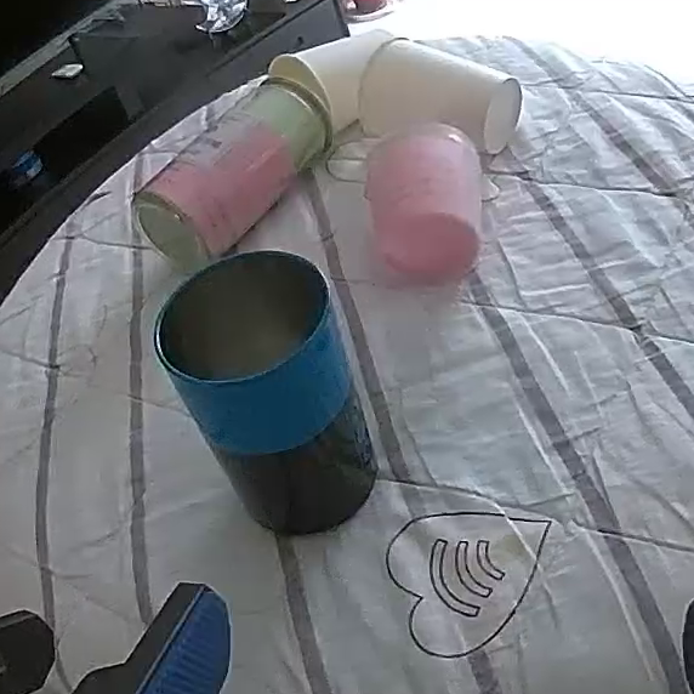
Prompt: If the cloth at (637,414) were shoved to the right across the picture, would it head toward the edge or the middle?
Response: The edge.

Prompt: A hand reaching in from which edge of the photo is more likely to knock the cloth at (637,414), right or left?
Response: Right.

